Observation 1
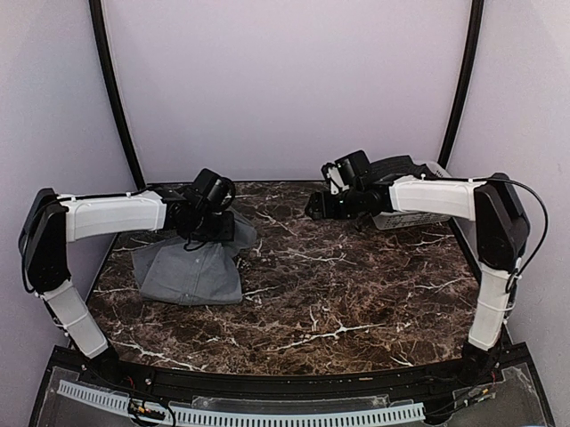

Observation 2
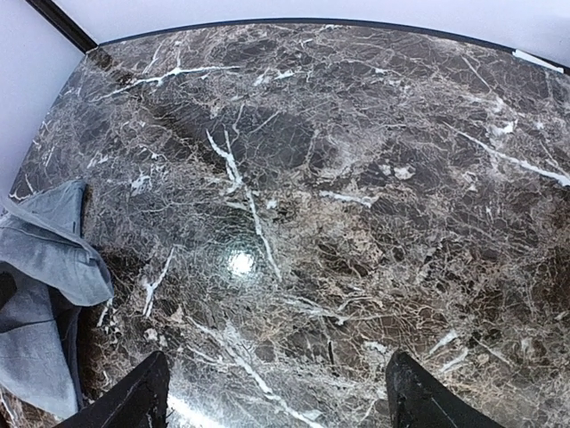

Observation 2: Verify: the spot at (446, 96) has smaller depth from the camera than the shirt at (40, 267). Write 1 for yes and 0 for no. 0
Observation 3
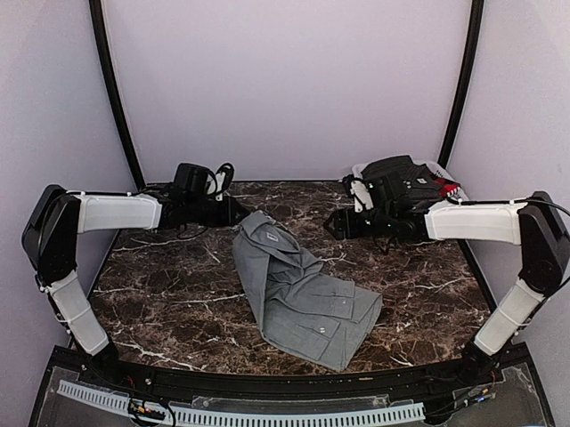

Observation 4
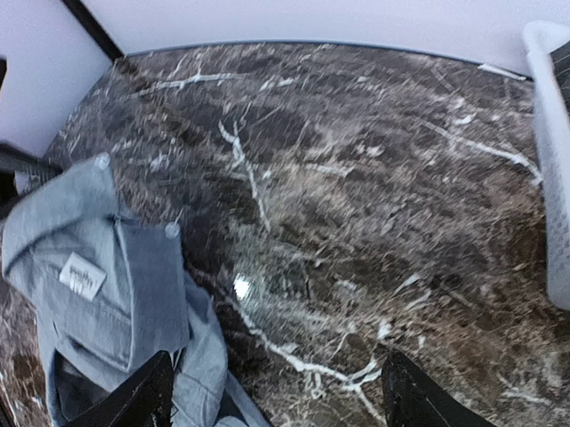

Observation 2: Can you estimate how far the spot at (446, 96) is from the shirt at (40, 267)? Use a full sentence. Taking depth into account, the shirt at (40, 267) and the spot at (446, 96) are 374 mm apart.
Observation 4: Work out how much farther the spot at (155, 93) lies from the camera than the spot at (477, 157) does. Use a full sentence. The spot at (155, 93) sits deeper in the scene than the spot at (477, 157), by 212 mm.
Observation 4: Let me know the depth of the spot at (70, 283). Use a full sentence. Along the camera's viewing axis, the spot at (70, 283) is 189 mm out.
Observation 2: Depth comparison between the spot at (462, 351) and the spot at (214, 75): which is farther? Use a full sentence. Looking at the spot at (462, 351) and the spot at (214, 75), the one further back is the spot at (214, 75).
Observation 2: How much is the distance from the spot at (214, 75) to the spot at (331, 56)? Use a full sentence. From the spot at (214, 75) to the spot at (331, 56) it is 136 mm.
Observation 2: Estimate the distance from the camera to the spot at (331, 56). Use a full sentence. The scene depth at the spot at (331, 56) is 281 mm.
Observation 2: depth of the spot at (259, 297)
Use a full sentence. The spot at (259, 297) sits 228 mm from the camera.
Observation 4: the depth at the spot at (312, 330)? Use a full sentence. The spot at (312, 330) appears at a camera distance of 227 mm.
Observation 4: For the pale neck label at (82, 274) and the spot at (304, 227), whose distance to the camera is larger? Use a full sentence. Measured from the camera, the farther of the pale neck label at (82, 274) and the spot at (304, 227) is the spot at (304, 227).
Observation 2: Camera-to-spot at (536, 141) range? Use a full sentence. From where the picture was taken, the spot at (536, 141) is about 190 mm away.
